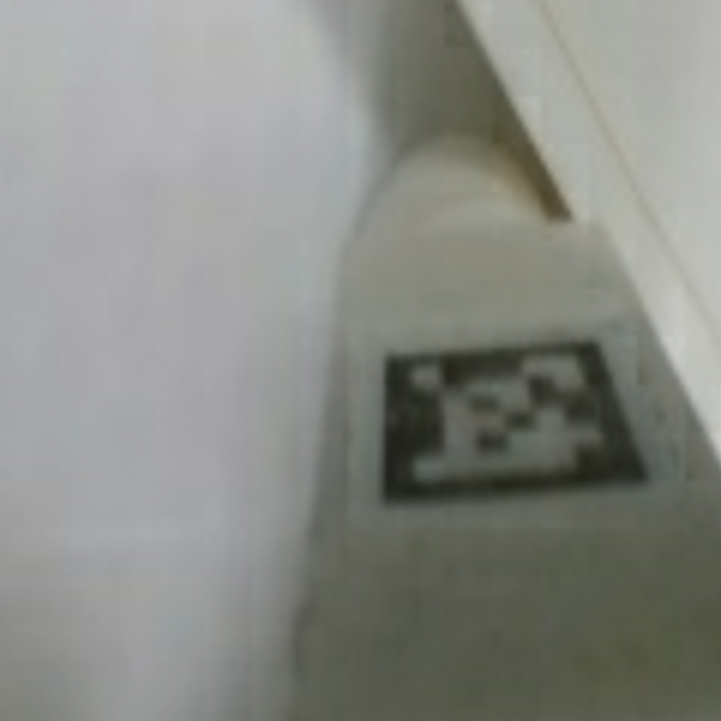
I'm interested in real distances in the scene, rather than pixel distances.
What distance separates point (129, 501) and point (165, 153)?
0.098ft

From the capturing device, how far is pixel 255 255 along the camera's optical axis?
0.451ft

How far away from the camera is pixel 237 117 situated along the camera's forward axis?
0.441ft

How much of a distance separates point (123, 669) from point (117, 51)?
5.2cm

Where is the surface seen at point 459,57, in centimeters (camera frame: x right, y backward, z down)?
(1.4, -13.3, -2.4)

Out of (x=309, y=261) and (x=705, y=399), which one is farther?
(x=309, y=261)

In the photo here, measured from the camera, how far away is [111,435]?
0.142 m

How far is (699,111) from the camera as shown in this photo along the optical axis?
108 millimetres

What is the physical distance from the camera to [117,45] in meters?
0.133

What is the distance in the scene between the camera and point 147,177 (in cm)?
13.6

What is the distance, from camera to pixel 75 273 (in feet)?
0.452

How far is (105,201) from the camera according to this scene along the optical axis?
136 mm

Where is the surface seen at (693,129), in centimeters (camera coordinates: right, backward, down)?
(3.9, -10.8, -1.5)

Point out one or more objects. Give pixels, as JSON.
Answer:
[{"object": "leg", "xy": [507, 495]}]

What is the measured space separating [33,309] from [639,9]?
0.282 feet
